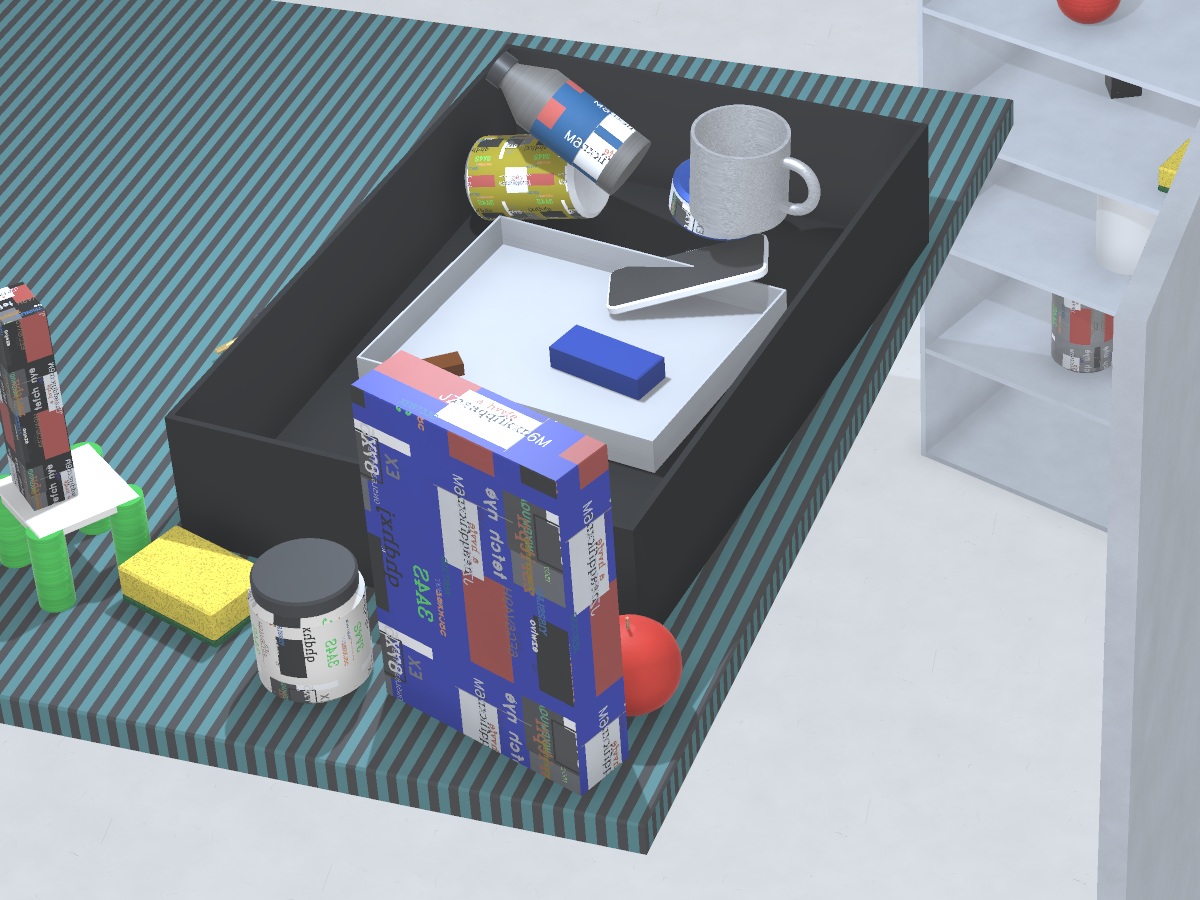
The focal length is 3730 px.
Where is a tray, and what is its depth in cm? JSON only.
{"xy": [563, 290], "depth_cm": 320.0}
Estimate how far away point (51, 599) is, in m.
2.887
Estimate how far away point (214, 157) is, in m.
3.418
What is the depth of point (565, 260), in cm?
323.7
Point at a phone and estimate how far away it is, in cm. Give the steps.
Pixel: (689, 280)
Opposite edges: (608, 294), (767, 253)
Apparent size = sqrt((767 - 608)^2 + (294 - 253)^2) = 164 px
Real size ≈ 14.1 cm
Depth = focal length * real size / apparent size = 3730 * 14.1 / 164 = 320.7 cm
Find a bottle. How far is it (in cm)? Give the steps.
Pixel: (570, 122)
Opposite edges: (494, 63), (633, 170)
Apparent size = sqrt((633 - 494)^2 + (170 - 63)^2) = 175 px
Real size ≈ 15.2 cm
Depth = focal length * real size / apparent size = 3730 * 15.2 / 175 = 324.0 cm
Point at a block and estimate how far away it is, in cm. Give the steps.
Pixel: (607, 362)
Opposite edges: (554, 342), (659, 381)
Apparent size = sqrt((659 - 554)^2 + (381 - 342)^2) = 112 px
Real size ≈ 9.6 cm
Depth = focal length * real size / apparent size = 3730 * 9.6 / 112 = 319.7 cm
